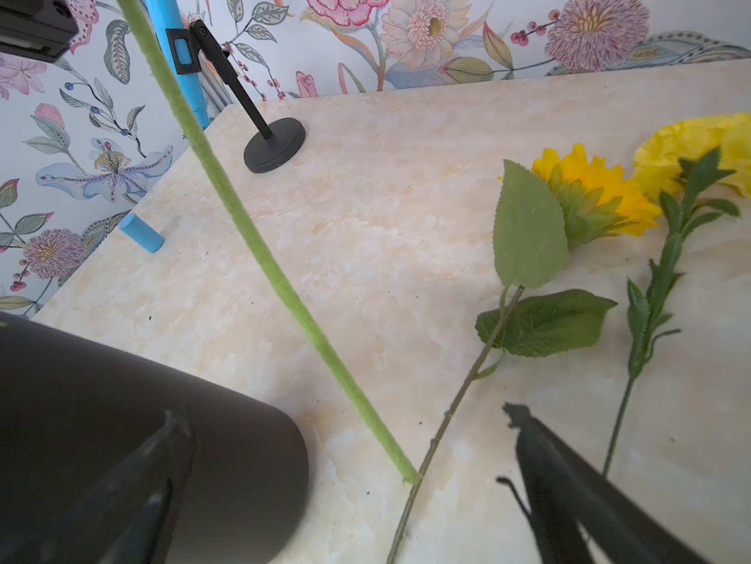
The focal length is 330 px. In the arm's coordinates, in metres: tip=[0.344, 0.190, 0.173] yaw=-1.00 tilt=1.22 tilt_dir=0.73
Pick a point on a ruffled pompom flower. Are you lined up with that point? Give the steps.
Ruffled pompom flower: pixel (733, 152)
Where the gripper would land if lowered vertically: (451, 513)
Error right in the picture ≈ 0.223 m
Error up in the picture ≈ 0.169 m
Picture right, in the arm's axes = (cos(yaw), sin(yaw)) = (cos(-1.00), sin(-1.00)) = (0.540, -0.841)
Picture up, in the arm's axes = (-sin(yaw), cos(yaw)) = (0.841, 0.540)
Move = error right * picture right + error up * picture up = 0.223 * (0.540, -0.841) + 0.169 * (0.841, 0.540) = (0.263, -0.096) m
New position = tip + move = (0.344, 0.190) + (0.263, -0.096) = (0.607, 0.094) m
Length of the move = sqrt(0.263^2 + (-0.096)^2) = 0.280 m
Lined up (within 0.02 m)? 0.280 >= 0.02, so no
